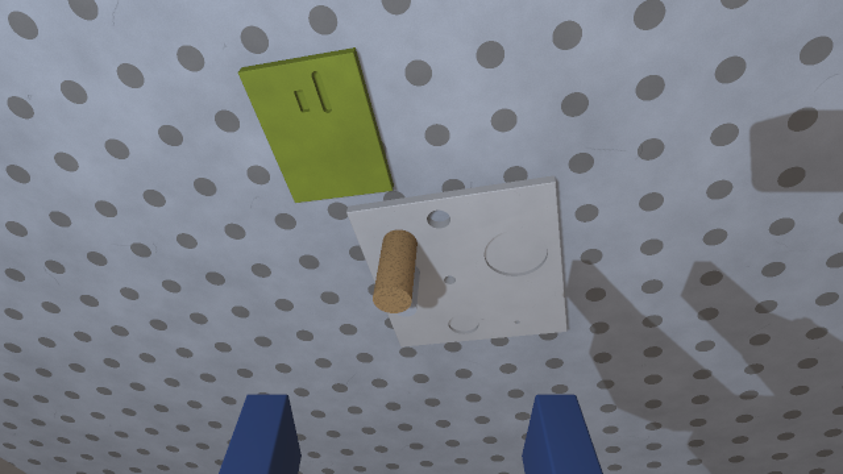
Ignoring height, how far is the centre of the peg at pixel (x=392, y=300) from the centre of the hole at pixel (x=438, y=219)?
0.040 metres

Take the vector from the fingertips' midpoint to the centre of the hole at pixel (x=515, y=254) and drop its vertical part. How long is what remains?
0.189 metres

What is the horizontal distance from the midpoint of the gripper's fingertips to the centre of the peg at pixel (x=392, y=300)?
0.174 metres

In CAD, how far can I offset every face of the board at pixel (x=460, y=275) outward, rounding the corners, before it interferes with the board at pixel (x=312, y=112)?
0.013 metres

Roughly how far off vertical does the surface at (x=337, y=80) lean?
90 degrees

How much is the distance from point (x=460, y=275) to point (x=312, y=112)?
0.182 metres

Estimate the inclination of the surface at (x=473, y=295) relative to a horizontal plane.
0 degrees

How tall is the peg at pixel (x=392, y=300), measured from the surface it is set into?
0.062 metres

